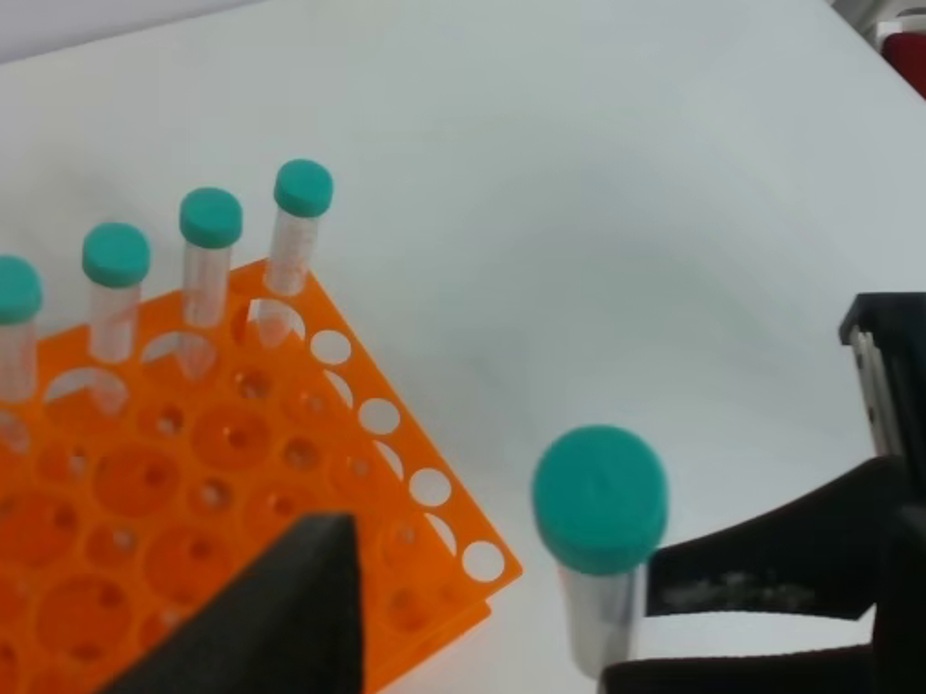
Q1. For someone facing the lens head-on, which arm, right or left, could reach the cap near 302,192 without crossing their body?
A: right
B: left
A1. A

Q2. If a robot mixed up left and right and fetched what it thought was the left one of the cap near 302,192 and the test tube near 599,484 in this image, which would it bring, the test tube or the cap near 302,192?
A: the cap
B: the test tube
A2. B

Q3. If I tell someone to run a cable straight from the camera to one object, which needs less cable, the cap near 302,192 or the test tube?
A: the test tube
B: the cap
A3. A

